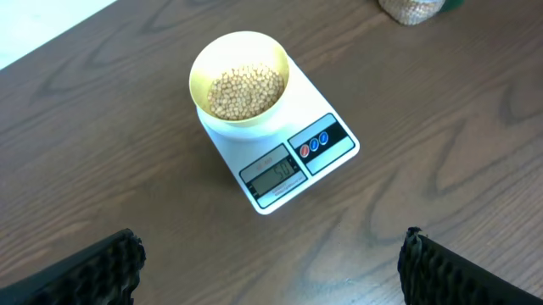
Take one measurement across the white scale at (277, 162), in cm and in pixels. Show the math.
Physical size: about 15.2 cm
Opposite edges: (227, 165), (326, 100)
Apparent size = sqrt((326 - 227)^2 + (165 - 100)^2) = 118 px
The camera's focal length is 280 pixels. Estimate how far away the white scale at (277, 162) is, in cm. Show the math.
Distance = focal length * physical size / apparent size = 280 * 15.2 / 118 = 36.1 cm
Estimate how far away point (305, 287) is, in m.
0.309
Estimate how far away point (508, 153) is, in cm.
33.0
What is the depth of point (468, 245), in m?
0.303
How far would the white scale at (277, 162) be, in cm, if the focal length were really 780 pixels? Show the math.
Distance = focal length * physical size / apparent size = 780 * 15.2 / 118 = 100.5 cm
